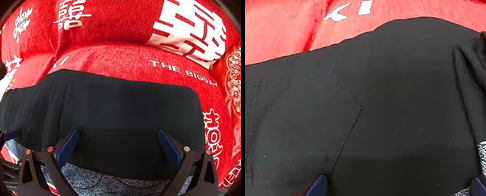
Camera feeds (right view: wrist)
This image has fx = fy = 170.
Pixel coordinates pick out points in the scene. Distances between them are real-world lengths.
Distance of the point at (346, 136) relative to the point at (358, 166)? Close to 2.3cm.
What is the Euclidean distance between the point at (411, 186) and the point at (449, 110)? Best guess: 6.1cm.
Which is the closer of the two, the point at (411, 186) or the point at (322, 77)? The point at (411, 186) is nearer the lens.
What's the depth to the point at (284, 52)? 21.1cm or so.
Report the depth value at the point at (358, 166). I'd say 10.8cm.
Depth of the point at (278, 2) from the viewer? The depth is 27.4cm.
